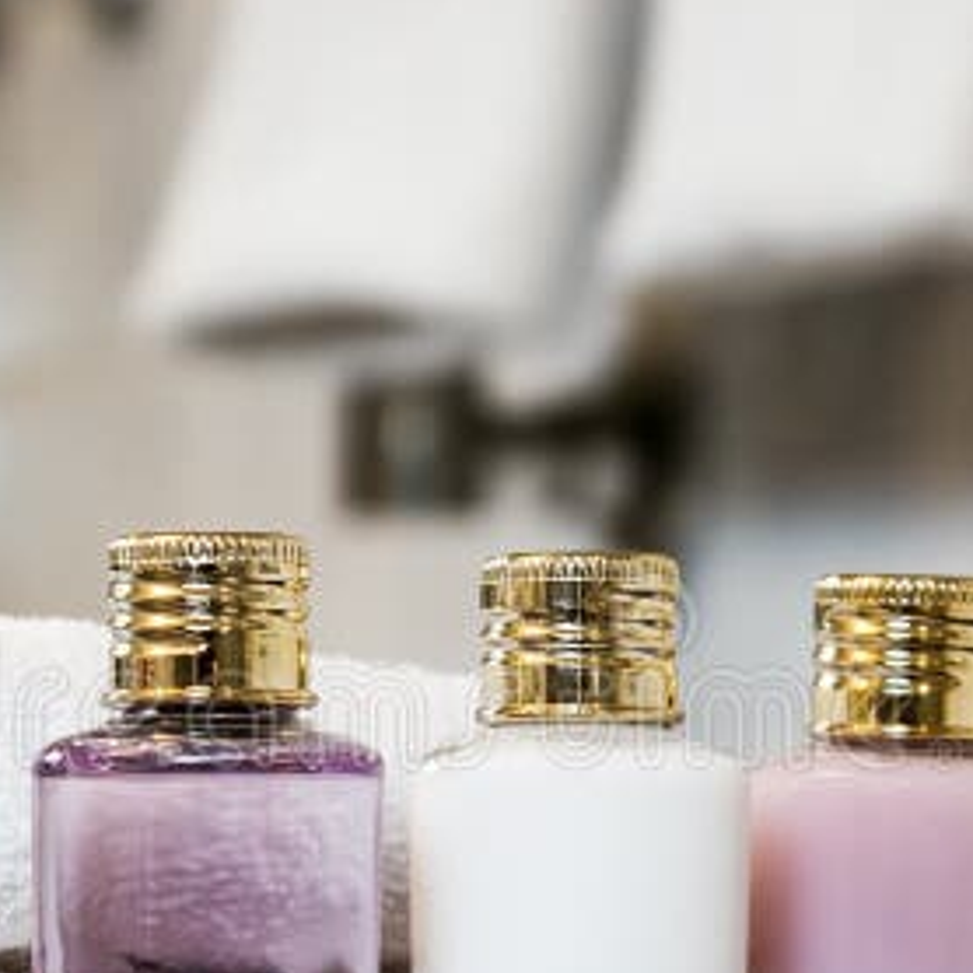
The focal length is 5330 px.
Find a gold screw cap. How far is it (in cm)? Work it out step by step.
Position in the image: (208, 617)
Edges: (106, 610), (306, 628)
Span in pixels = sqrt((306 - 106)^2 + (628 - 610)^2) = 201 px
True span: about 2.4 cm
Depth = focal length * true span / span in pixels = 5330 * 2.4 / 201 = 63.6 cm
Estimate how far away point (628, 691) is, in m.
0.65
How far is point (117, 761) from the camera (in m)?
0.64
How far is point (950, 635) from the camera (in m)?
0.67
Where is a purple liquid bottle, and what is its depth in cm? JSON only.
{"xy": [204, 967], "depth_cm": 64.0}
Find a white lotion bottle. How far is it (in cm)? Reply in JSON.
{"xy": [575, 967], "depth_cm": 63.9}
